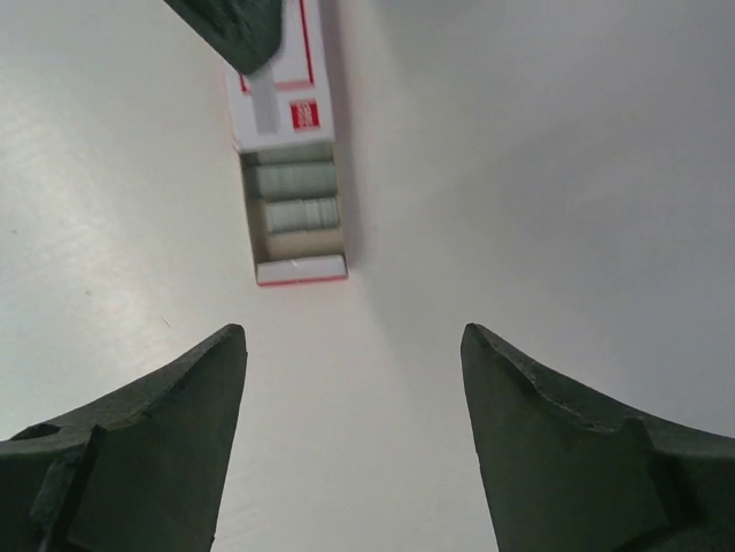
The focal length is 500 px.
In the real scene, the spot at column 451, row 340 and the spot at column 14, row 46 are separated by 21 cm, point to point.
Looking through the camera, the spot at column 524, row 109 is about 20 cm away.
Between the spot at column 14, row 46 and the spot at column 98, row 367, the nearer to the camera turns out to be the spot at column 14, row 46.
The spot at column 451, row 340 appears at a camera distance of 22 cm.
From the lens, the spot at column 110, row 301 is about 21 cm away.
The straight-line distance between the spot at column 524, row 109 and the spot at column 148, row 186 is 16 cm.
